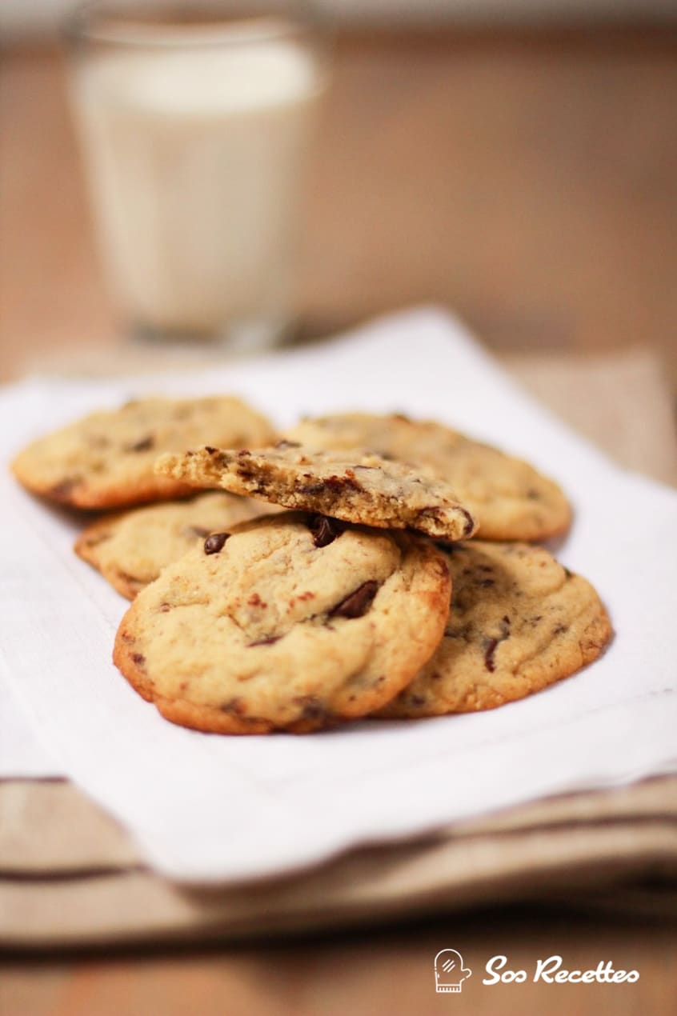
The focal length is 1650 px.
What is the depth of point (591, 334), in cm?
59.8
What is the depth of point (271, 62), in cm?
54.6
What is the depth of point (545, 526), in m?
0.41
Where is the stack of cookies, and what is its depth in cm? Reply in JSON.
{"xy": [318, 564], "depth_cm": 35.1}
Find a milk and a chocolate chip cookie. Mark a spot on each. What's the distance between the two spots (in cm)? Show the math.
Milk: at (198, 178), depth: about 53.5 cm
Chocolate chip cookie: at (285, 625), depth: about 34.3 cm
Difference in the image plane: about 13.5 cm
Depth difference = 53.5 - 34.3 = 19.2 cm
Total distance = sqrt(difference in the image plane^2 + depth difference^2) = sqrt(13.5^2 + 19.2^2) = 23.5 cm
